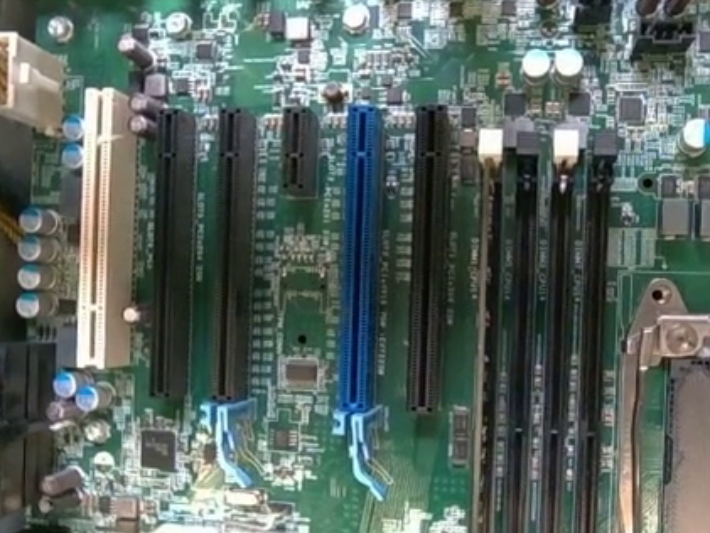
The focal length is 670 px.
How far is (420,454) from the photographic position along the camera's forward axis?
0.650ft

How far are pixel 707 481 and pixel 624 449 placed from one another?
2.5 cm

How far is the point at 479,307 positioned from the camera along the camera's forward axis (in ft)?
0.636

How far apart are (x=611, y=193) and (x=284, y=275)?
10.3 centimetres

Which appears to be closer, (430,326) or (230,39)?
(430,326)

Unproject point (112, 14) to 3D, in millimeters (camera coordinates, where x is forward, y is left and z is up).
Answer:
(233, 79, 82)

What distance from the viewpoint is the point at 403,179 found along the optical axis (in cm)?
20.5

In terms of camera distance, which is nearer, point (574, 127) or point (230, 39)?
point (574, 127)

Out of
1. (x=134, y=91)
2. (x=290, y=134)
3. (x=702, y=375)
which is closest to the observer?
(x=702, y=375)

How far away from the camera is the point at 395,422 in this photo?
201 mm

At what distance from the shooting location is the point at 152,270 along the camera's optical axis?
0.223 meters

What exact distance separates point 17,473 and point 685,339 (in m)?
0.205

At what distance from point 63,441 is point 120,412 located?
23 millimetres

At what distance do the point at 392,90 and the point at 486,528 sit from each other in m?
0.136

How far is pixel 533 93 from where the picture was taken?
0.197 meters

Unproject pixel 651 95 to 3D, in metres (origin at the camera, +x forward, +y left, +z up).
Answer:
(0.189, -0.087, 0.050)

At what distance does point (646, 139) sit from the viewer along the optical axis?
188mm

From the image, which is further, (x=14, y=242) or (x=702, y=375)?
(x=14, y=242)

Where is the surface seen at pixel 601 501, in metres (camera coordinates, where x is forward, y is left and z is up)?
(0.183, -0.072, -0.069)

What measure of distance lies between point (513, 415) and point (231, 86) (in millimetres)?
136

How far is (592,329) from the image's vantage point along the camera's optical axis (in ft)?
0.609

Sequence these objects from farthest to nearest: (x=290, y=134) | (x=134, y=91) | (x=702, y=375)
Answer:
(x=134, y=91) > (x=290, y=134) > (x=702, y=375)

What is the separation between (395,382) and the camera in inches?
7.95
